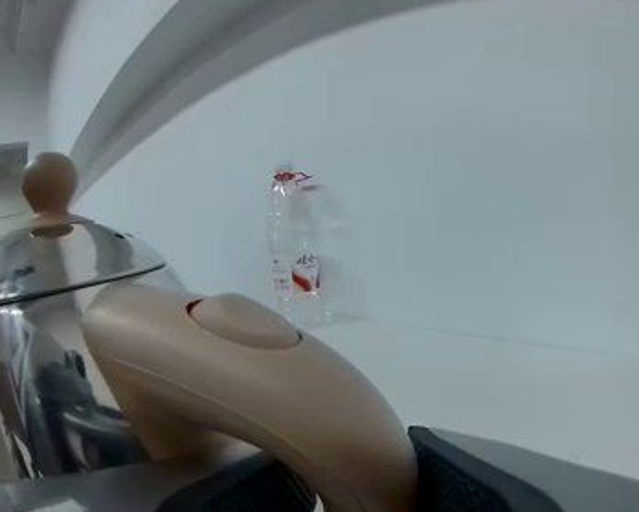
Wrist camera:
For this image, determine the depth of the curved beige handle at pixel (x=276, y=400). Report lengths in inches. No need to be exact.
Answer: It's roughly 3 in from the lens.
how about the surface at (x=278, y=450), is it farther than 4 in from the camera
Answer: no
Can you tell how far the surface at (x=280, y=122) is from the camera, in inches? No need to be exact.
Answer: That's 22 in.
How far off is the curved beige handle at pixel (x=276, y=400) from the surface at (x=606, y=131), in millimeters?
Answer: Looks like 473 mm.
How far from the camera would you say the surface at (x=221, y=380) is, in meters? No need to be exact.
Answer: 0.07 m from the camera.
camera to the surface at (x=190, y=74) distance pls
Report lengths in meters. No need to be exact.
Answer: It's 0.74 m away.
